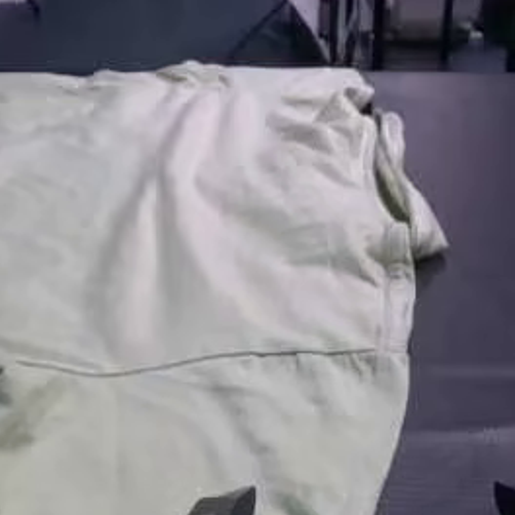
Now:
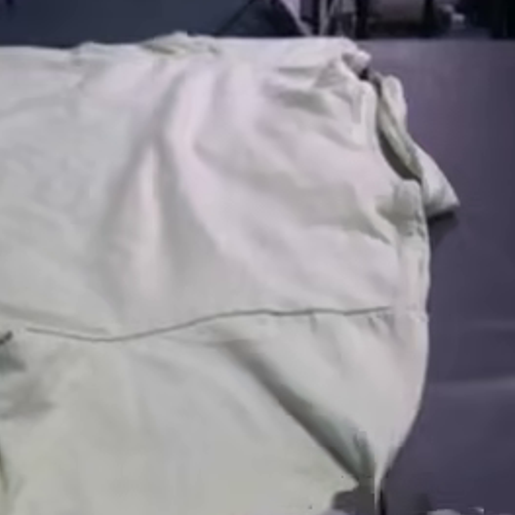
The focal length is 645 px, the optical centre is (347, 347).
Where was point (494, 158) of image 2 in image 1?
[489, 197]
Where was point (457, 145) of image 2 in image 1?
[453, 182]
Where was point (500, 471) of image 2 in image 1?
out of view
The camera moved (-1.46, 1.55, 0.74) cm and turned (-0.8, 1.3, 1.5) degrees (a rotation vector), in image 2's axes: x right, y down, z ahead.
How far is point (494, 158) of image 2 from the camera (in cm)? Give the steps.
Same point in image 1: (489, 197)
Lens distortion: small
Corrected for the turn = (489, 197) rotated by (0.8, -1.3, -1.5) degrees = (470, 185)
Shift in y = 185 − 158 = 27 px
Pixels from centre = 185 − 347 = -162 px
Depth = (focal length × move down − pixels from centre × move ahead) ÷ shift = (645 × 1.55 − (-162) × 0.74) ÷ 27 = (999.75 − (-119.88)) ÷ 27 = 1119.63 ÷ 27 = 41.5 cm
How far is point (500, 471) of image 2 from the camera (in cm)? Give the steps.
Same point in image 1: out of view, so can't triangulate
Depth ≈ 24.1 cm
